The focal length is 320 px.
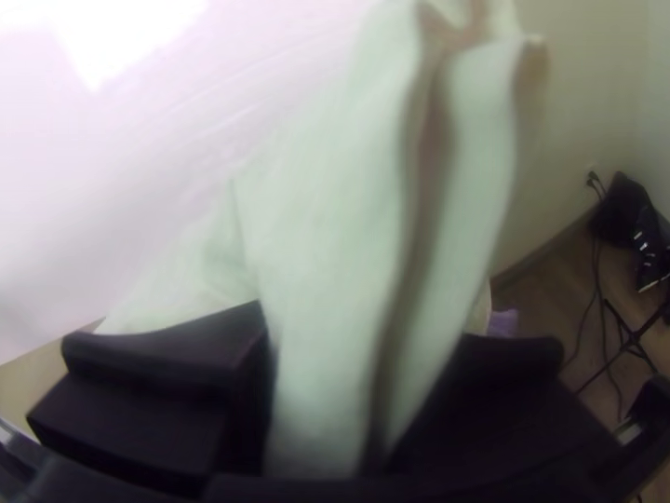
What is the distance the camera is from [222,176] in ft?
1.63

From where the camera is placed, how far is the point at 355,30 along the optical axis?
0.39 m

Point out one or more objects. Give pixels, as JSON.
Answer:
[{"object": "white t-shirt", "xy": [334, 251]}]

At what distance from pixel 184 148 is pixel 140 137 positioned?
0.08 meters

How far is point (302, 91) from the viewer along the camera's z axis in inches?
17.47

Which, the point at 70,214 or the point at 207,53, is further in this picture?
the point at 70,214

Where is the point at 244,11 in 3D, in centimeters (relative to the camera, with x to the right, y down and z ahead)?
(-12.2, -32.6, 33.5)

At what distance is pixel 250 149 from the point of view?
481 millimetres

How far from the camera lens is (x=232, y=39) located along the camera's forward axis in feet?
1.17

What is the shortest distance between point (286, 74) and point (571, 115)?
755mm

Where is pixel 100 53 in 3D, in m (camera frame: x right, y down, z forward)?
(-0.336, -0.273, 0.296)

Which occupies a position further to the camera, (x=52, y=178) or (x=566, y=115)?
(x=566, y=115)

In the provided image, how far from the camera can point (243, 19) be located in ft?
1.12

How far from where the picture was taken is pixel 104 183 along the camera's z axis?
0.43 meters

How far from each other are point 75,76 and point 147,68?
0.409 feet

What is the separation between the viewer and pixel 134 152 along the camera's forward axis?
0.42 meters

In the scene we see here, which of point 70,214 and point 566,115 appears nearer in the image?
point 70,214

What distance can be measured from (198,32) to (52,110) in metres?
0.27
